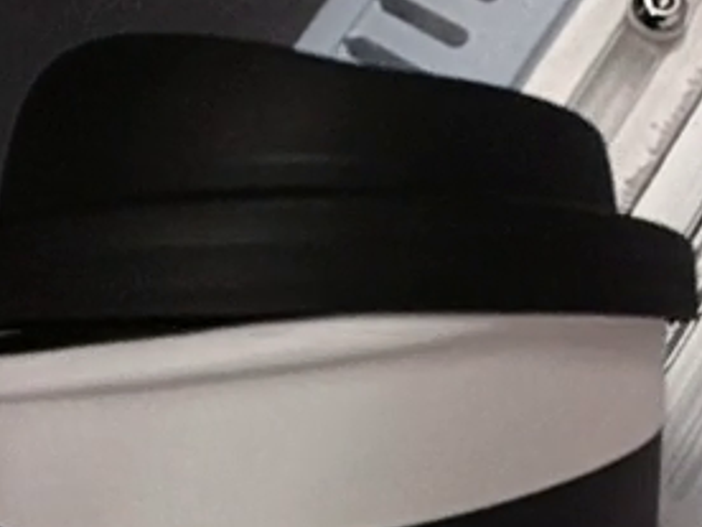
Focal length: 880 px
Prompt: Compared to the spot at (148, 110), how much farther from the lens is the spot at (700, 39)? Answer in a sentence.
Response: The offset in depth of the spot at (700, 39) relative to the spot at (148, 110) is 0.083 m.

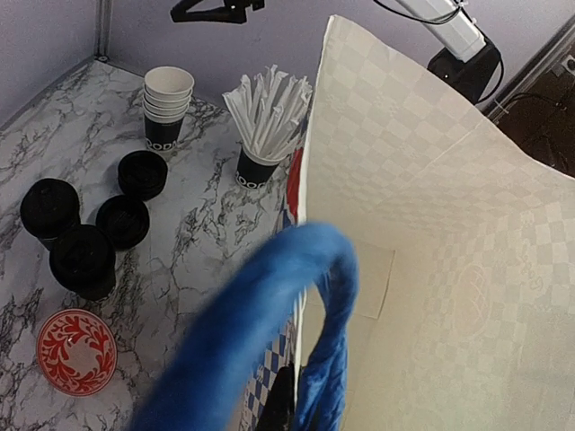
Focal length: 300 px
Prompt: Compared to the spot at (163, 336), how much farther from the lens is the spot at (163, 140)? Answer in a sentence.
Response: The offset in depth of the spot at (163, 140) relative to the spot at (163, 336) is 0.134 m.

